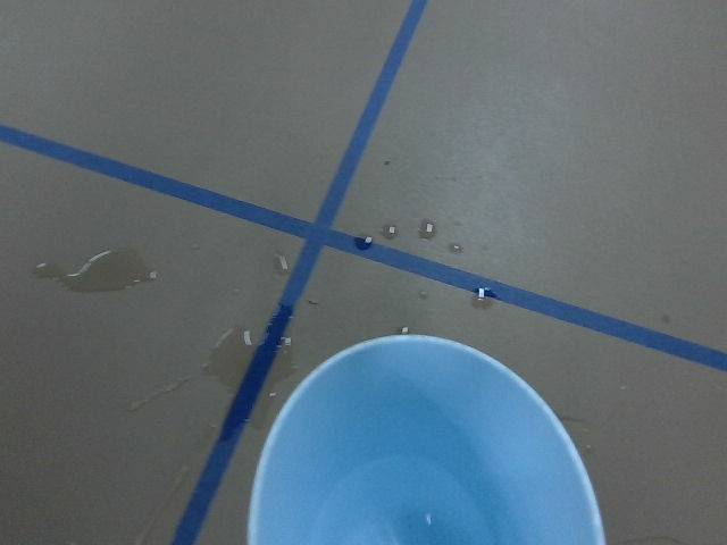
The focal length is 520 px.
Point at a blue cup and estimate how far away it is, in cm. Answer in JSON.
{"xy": [445, 422], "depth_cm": 17.4}
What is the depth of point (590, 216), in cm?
28.7
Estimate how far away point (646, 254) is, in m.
0.277
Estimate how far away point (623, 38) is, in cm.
34.7
